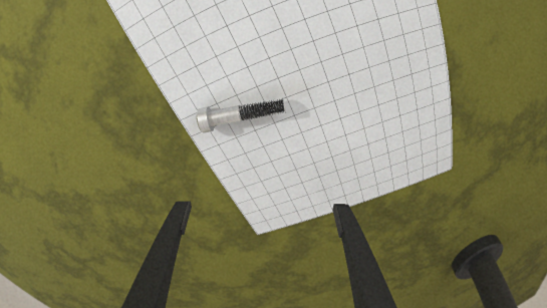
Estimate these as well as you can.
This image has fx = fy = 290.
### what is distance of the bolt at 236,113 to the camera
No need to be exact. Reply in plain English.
Roughly 20 cm from the viewpoint.

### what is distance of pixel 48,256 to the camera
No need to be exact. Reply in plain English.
Roughly 33 cm from the viewpoint.

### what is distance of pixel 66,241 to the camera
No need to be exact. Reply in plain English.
Roughly 30 cm from the viewpoint.

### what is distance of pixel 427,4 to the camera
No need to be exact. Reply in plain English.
Roughly 17 cm from the viewpoint.

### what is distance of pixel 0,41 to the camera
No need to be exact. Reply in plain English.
Roughly 16 cm from the viewpoint.

